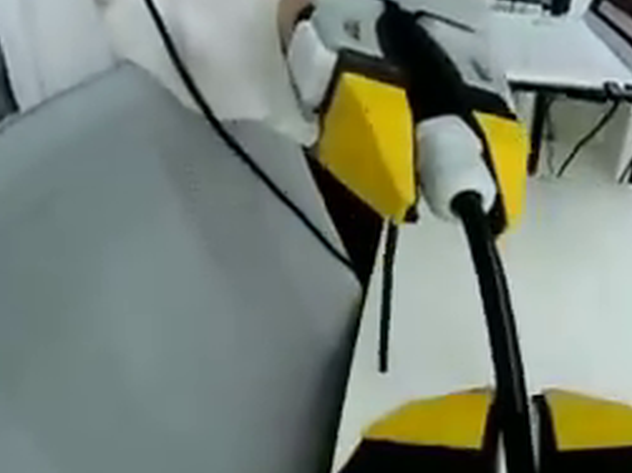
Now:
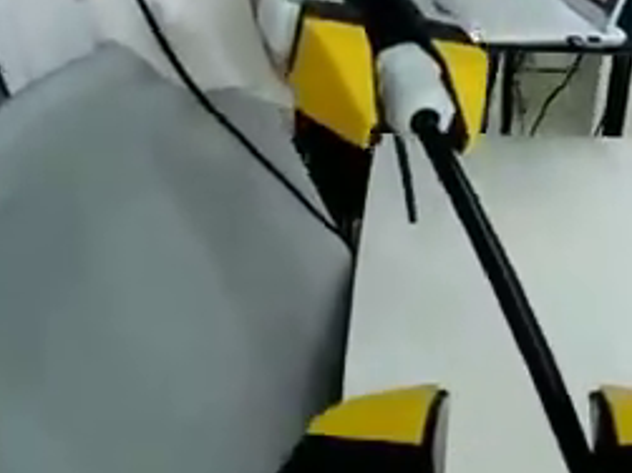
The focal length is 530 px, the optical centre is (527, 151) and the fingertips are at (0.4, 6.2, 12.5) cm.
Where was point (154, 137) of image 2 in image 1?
[168, 161]
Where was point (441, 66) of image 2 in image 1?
[482, 142]
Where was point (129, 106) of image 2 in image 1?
[143, 129]
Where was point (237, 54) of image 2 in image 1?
[260, 85]
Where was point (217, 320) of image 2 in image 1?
[219, 350]
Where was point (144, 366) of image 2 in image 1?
[141, 389]
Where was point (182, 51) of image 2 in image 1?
[202, 78]
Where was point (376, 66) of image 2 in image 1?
[416, 137]
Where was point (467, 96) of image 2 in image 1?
[506, 174]
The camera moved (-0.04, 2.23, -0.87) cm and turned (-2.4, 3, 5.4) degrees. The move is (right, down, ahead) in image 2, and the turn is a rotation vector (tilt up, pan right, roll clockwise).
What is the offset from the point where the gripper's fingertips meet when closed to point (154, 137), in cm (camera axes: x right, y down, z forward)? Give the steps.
Match in image 1: (168, 161)
Lens distortion: too large to triangulate
Estimated depth ≈ 24.1 cm
Right of the camera ≈ -20.6 cm
Down from the camera ≈ -0.8 cm
From the fingertips = (right, down, depth) − fingertips = (-20.6, -0.8, 24.1) − (0.4, 6.2, 12.5) = (-21.0, -7.0, 11.6) cm
Between the fingers? no
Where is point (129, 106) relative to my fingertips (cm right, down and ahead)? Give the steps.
Match in image 1: (143, 129)
Lens distortion: too large to triangulate
Estimated depth ≈ 22.5 cm
Right of the camera ≈ -21.3 cm
Down from the camera ≈ -2.4 cm
From the fingertips = (right, down, depth) − fingertips = (-21.3, -2.4, 22.5) − (0.4, 6.2, 12.5) = (-21.7, -8.6, 10.0) cm
Between the fingers? no
